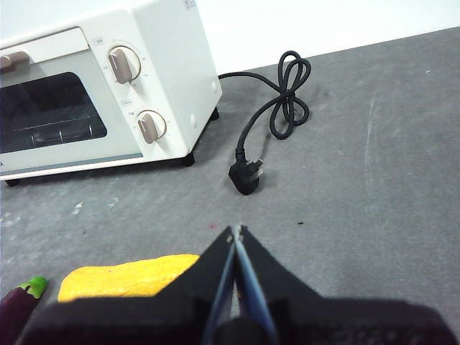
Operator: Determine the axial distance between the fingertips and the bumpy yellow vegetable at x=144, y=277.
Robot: 8.6 centimeters or so.
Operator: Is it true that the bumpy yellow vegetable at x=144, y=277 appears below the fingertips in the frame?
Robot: Yes.
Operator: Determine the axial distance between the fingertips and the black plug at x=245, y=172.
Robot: 20.8 centimeters or so.
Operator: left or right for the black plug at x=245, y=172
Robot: For the black plug at x=245, y=172, it's right.
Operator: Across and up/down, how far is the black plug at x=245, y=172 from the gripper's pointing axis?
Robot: Go 1.1 centimeters right and 5.5 centimeters down.
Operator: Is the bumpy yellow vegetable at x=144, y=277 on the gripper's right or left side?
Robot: Looks like left.
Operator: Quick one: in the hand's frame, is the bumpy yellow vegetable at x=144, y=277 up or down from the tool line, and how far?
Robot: You'd move 9.2 centimeters down.
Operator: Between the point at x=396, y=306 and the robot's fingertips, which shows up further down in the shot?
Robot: In the shot, the point at x=396, y=306 appears further down.
